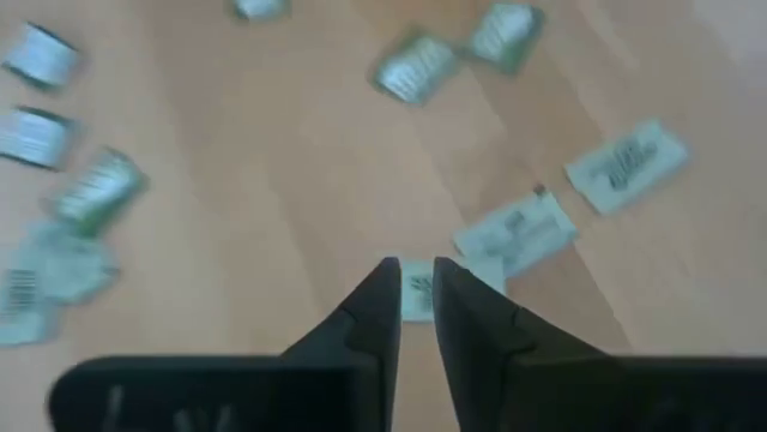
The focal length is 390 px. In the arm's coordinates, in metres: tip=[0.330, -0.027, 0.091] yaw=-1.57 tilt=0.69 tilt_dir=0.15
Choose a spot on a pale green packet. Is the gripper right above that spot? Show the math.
Pale green packet: at (614, 174)
Going straight down, the gripper lands at: (425, 310)
Offset right in the picture ≈ 0.105 m
Offset up in the picture ≈ 0.072 m
Picture right, in the arm's axes = (cos(yaw), sin(yaw)) = (cos(-1.57), sin(-1.57)) = (0.001, -1.000)
Picture up, in the arm's axes = (-sin(yaw), cos(yaw)) = (1.000, 0.001)
Move = offset right × picture right + offset up × picture up = 0.105 × (0.001, -1.000) + 0.072 × (1.000, 0.001) = (0.072, -0.105) m
Goal = tip + move = (0.330, -0.027) + (0.072, -0.105) = (0.402, -0.132) m
Length of the move = √(0.072² + (-0.105)²) = 0.127 m
Lined up (within 0.02 m)? 0.127 ≥ 0.02, so no
